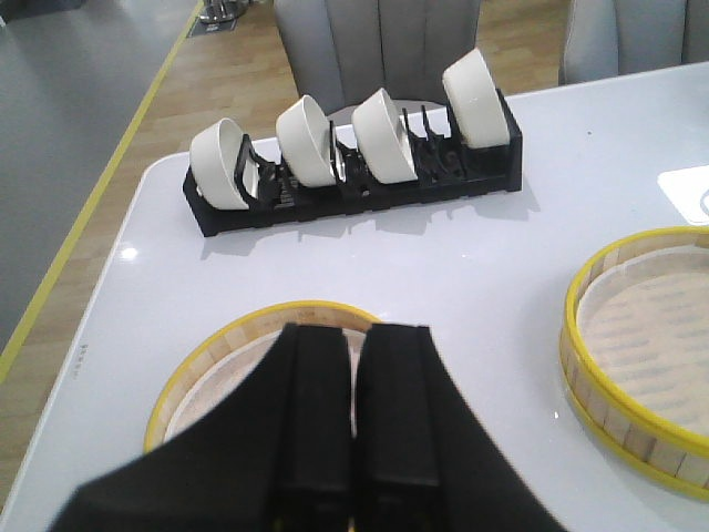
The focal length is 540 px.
depth reading for pixel (74, 231) = 216 cm
distance between pixel (239, 95) and pixel (254, 207) = 238 cm
pixel (182, 412) → pixel (74, 231) length = 196 cm
less depth (pixel (239, 95) vs pixel (123, 300)) = pixel (123, 300)
measured depth of pixel (686, 355) = 43 cm
camera range to pixel (254, 207) = 67 cm
